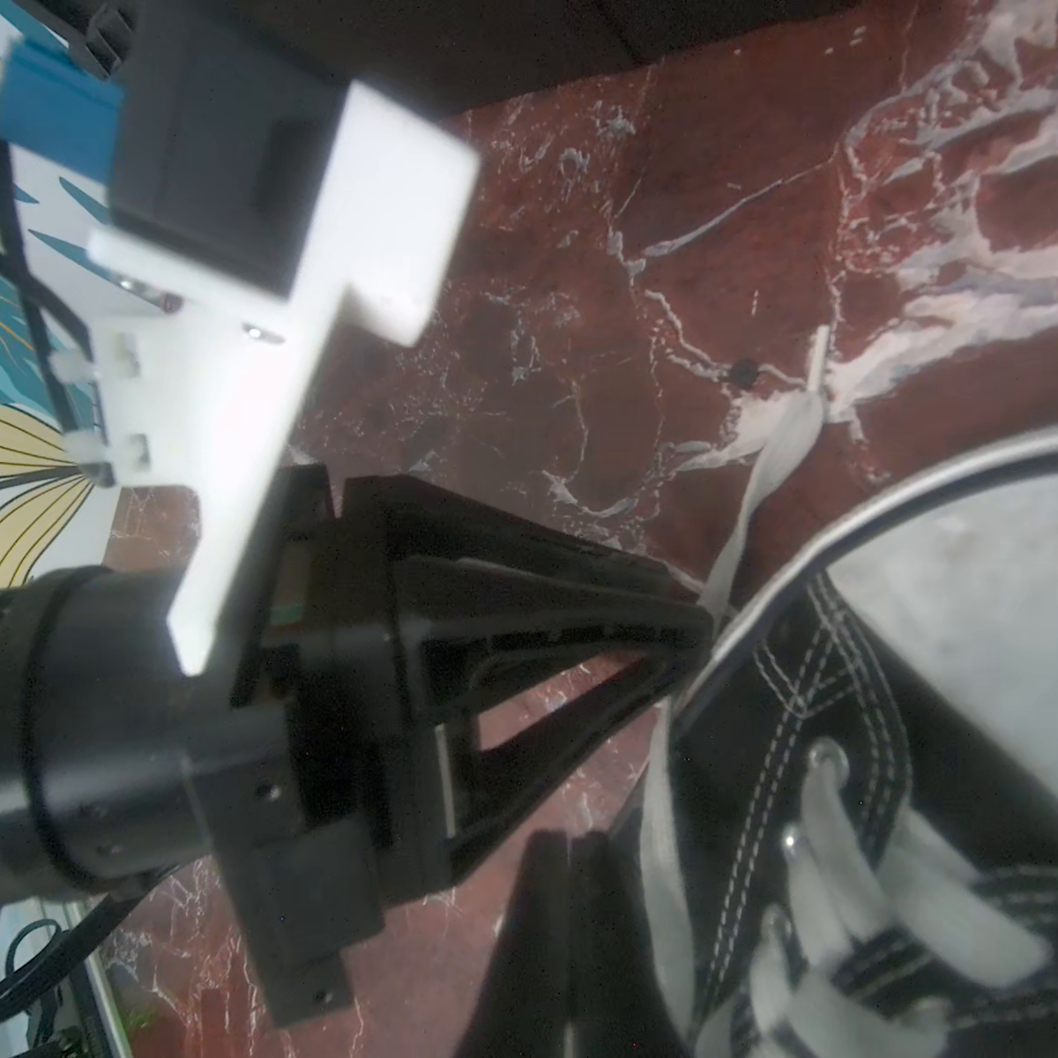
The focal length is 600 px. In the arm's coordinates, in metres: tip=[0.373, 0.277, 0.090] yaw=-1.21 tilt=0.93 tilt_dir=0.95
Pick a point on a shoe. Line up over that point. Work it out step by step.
Shoe: at (1026, 784)
Where the gripper would land: (695, 814)
Gap right in the image ~ 0.061 m
Gap up in the image ~ 0.011 m
Image right, in the arm's axes = (cos(yaw), sin(yaw)) = (cos(-1.21), sin(-1.21)) = (0.353, -0.936)
Image up, in the arm's axes = (-sin(yaw), cos(yaw)) = (0.936, 0.353)
Move = gap right * image right + gap up * image up = 0.061 * (0.353, -0.936) + 0.011 * (0.936, 0.353) = (0.032, -0.053) m
New position = tip + move = (0.373, 0.277) + (0.032, -0.053) = (0.405, 0.224) m
Distance to move = sqrt(0.032**2 + (-0.053)**2) = 0.062 m
Lined up already (within 0.02 m)? 0.062 >= 0.02, so no
